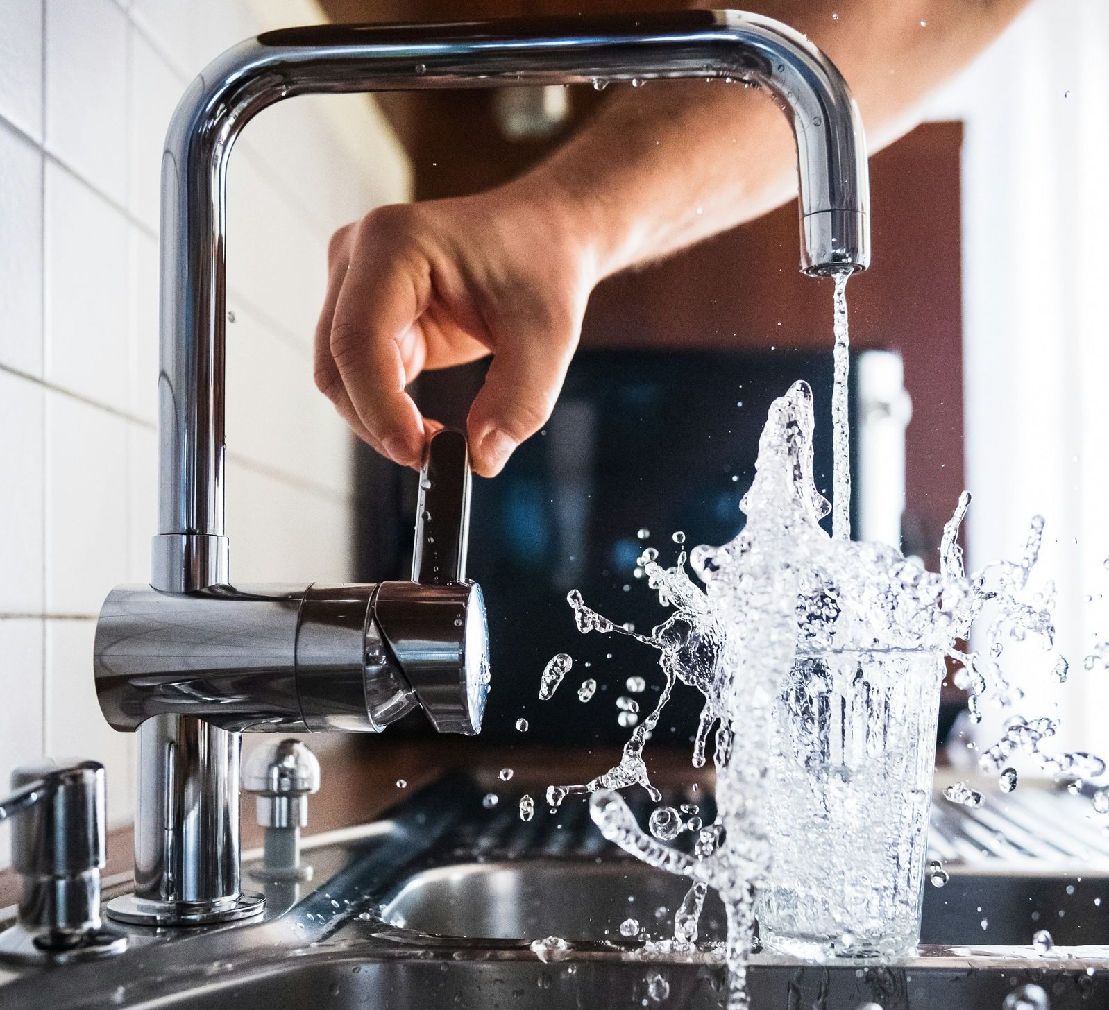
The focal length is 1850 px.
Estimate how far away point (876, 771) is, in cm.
61.0
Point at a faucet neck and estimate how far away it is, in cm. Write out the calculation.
Pixel: (441, 66)
Opposite edges: (164, 305), (797, 33)
Size in pixels = sqrt((797 - 164)^2 + (305 - 33)^2) = 689 px
Actual size: about 22.9 cm
Depth = focal length * actual size / size in pixels = 1850 * 22.9 / 689 = 61.5 cm
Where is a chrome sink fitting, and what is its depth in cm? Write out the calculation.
Pixel: (361, 630)
Opposite edges: (109, 909), (608, 18)
Size in pixels = sqrt((608 - 109)^2 + (909 - 18)^2) = 1021 px
Actual size: about 33.5 cm
Depth = focal length * actual size / size in pixels = 1850 * 33.5 / 1021 = 60.7 cm
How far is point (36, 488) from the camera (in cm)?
68.5
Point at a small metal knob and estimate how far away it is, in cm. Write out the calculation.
Pixel: (441, 598)
Opposite edges: (438, 433), (443, 732)
Size in pixels = sqrt((443 - 438)^2 + (732 - 433)^2) = 299 px
Actual size: about 9.6 cm
Depth = focal length * actual size / size in pixels = 1850 * 9.6 / 299 = 59.4 cm
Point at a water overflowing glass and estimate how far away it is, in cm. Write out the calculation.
Pixel: (849, 802)
Opposite edges: (832, 952), (867, 653)
Size in pixels = sqrt((867 - 832)^2 + (952 - 653)^2) = 301 px
Actual size: about 10.0 cm
Depth = focal length * actual size / size in pixels = 1850 * 10.0 / 301 = 61.5 cm
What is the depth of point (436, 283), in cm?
82.4
